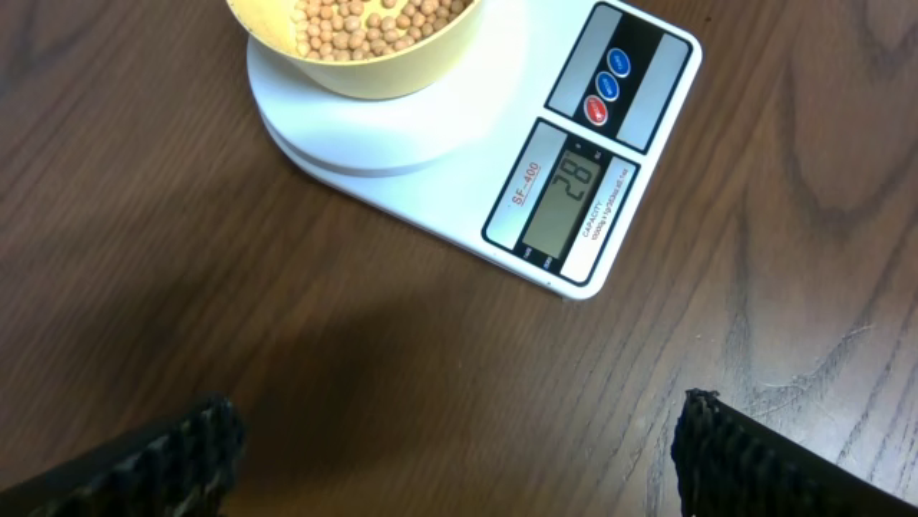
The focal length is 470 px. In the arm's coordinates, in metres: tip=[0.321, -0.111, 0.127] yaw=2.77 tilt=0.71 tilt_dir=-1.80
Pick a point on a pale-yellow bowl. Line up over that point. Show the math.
Pale-yellow bowl: pixel (383, 78)
Going straight down, the gripper lands at: (492, 396)
Gap right in the image ~ -0.041 m
Gap up in the image ~ 0.129 m
Image right, in the arm's axes = (cos(yaw), sin(yaw)) = (cos(2.77), sin(2.77)) = (-0.932, 0.363)
Image up, in the arm's axes = (-sin(yaw), cos(yaw)) = (-0.363, -0.932)
Move = gap right * image right + gap up * image up = -0.041 * (-0.932, 0.363) + 0.129 * (-0.363, -0.932) = (-0.009, -0.135) m
New position = tip + move = (0.321, -0.111) + (-0.009, -0.135) = (0.312, -0.246) m
Distance to move = sqrt((-0.009)**2 + (-0.135)**2) = 0.135 m
Already lined up (within 0.02 m)? 0.135 >= 0.02, so no
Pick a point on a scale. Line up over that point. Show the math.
Scale: pixel (505, 158)
Going straight down, the gripper lands at: (492, 396)
Gap right in the image ~ 0.008 m
Gap up in the image ~ 0.112 m
Image right, in the arm's axes = (cos(yaw), sin(yaw)) = (cos(2.77), sin(2.77)) = (-0.932, 0.363)
Image up, in the arm's axes = (-sin(yaw), cos(yaw)) = (-0.363, -0.932)
Move = gap right * image right + gap up * image up = 0.008 * (-0.932, 0.363) + 0.112 * (-0.363, -0.932) = (-0.048, -0.101) m
New position = tip + move = (0.321, -0.111) + (-0.048, -0.101) = (0.273, -0.212) m
Distance to move = sqrt((-0.048)**2 + (-0.101)**2) = 0.112 m
Already lined up (within 0.02 m)? 0.112 >= 0.02, so no
